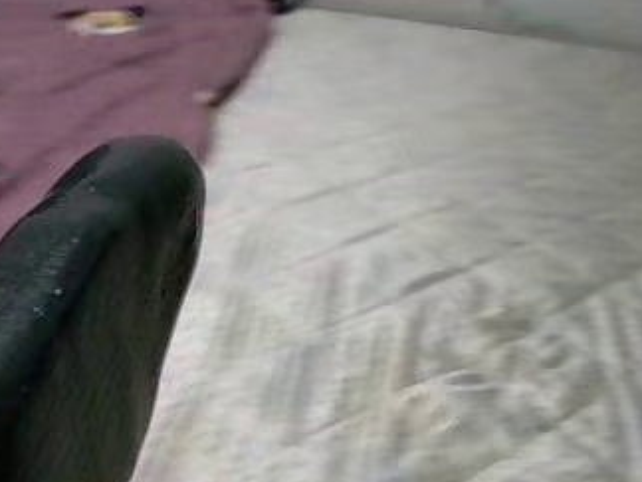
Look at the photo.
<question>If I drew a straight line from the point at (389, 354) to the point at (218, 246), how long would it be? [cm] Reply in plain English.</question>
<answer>Between the point at (389, 354) and the point at (218, 246), the distance is 21.2cm.</answer>
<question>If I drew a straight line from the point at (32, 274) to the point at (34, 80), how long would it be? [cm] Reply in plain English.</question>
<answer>Between the point at (32, 274) and the point at (34, 80), the distance is 103.2cm.</answer>
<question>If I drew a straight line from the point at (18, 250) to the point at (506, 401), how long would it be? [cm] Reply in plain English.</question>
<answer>Between the point at (18, 250) and the point at (506, 401), the distance is 61.0cm.</answer>
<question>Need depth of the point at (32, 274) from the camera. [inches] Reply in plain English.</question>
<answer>From the lens, the point at (32, 274) is about 2.8in away.</answer>
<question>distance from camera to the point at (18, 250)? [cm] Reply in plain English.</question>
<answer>Along the camera's viewing axis, the point at (18, 250) is 7.4cm out.</answer>
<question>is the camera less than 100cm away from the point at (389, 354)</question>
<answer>Yes.</answer>
